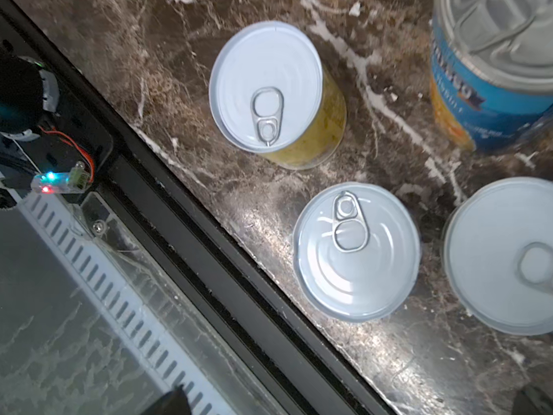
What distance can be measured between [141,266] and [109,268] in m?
0.036

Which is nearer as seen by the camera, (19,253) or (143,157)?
(143,157)

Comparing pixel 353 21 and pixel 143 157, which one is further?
pixel 143 157

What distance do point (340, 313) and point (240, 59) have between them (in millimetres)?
156

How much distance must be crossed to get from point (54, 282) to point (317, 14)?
0.320 m

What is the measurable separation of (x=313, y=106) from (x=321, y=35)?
95 mm

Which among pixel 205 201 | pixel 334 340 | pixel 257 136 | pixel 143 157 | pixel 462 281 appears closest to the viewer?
pixel 462 281

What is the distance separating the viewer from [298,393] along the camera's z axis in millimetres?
262

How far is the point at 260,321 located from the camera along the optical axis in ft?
0.895

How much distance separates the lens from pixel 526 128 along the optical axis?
14.4 cm

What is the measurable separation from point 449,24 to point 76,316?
362 millimetres

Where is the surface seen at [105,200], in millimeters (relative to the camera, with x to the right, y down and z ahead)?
(-145, -6, 339)

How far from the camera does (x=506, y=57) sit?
0.115m

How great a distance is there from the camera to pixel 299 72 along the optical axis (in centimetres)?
20.4

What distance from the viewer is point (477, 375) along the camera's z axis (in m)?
0.203

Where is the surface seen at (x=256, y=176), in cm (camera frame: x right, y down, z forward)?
(-1.3, -2.3, 28.0)

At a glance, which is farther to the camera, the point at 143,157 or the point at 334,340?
the point at 143,157

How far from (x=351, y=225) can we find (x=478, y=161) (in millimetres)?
107

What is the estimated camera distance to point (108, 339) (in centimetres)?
32.7

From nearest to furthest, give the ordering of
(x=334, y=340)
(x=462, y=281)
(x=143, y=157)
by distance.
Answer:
(x=462, y=281) → (x=334, y=340) → (x=143, y=157)

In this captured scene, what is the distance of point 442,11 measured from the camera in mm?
125

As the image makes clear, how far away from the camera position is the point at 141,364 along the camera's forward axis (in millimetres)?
312

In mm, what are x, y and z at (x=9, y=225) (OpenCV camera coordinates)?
(-243, 17, 382)
